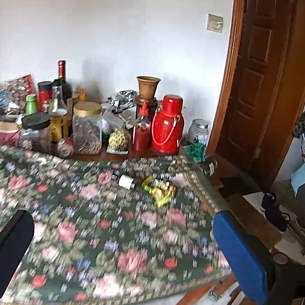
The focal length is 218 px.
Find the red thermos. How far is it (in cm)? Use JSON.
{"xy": [167, 124], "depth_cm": 68.2}
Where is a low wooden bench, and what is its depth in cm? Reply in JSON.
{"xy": [254, 224], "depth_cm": 81.0}
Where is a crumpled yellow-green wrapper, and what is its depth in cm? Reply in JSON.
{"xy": [161, 192], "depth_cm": 55.0}
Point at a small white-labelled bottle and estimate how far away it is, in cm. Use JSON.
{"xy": [126, 181], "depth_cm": 57.8}
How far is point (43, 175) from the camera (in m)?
0.61
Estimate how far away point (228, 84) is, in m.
1.02
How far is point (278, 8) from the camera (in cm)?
111.3
